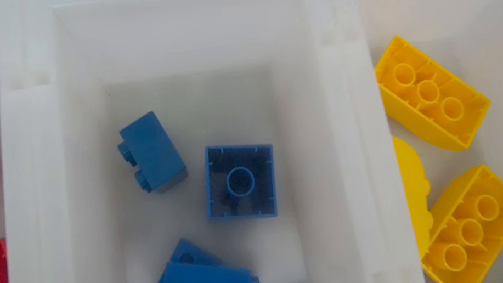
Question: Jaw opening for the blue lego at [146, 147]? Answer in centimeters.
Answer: 2.0

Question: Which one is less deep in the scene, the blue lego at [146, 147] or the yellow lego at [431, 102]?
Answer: blue lego

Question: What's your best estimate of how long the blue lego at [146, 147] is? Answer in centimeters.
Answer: 3.4

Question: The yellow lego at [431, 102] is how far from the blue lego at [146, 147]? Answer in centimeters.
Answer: 15.5

